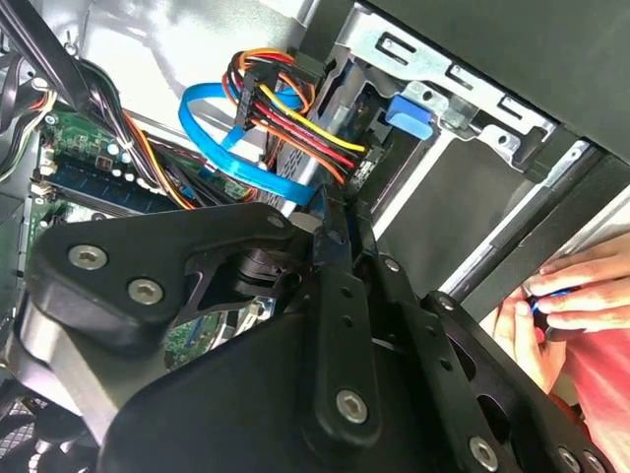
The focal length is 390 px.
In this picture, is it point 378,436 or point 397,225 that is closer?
point 378,436

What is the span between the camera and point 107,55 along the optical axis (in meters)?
0.264

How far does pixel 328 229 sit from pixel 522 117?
0.076m

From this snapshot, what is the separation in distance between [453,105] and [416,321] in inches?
3.34

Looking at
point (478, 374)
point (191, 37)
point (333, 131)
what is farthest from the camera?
point (191, 37)

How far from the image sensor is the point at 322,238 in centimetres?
12.1

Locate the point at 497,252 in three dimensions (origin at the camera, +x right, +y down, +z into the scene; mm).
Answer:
(79, 8, 166)

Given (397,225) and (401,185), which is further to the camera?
(397,225)

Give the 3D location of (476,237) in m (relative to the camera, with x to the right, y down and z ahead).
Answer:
(0.083, 0.002, 0.196)

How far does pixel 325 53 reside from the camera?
0.373ft

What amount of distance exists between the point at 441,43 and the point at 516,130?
0.053 m

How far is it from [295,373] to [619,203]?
427 mm

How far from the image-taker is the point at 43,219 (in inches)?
12.08

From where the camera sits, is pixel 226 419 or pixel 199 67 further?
pixel 199 67

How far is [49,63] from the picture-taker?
0.152 m

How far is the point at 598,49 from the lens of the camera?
11.5 cm

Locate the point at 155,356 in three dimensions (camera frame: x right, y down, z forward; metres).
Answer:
(-0.030, 0.023, 0.072)

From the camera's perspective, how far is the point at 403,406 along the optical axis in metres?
0.079

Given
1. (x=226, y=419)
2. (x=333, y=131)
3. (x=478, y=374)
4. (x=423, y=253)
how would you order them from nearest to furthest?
(x=226, y=419) < (x=478, y=374) < (x=333, y=131) < (x=423, y=253)

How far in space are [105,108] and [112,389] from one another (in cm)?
18.9

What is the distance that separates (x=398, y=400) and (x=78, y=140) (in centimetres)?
29.3

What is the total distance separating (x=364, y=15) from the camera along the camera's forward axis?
0.109 metres

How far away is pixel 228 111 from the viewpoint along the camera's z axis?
0.963ft
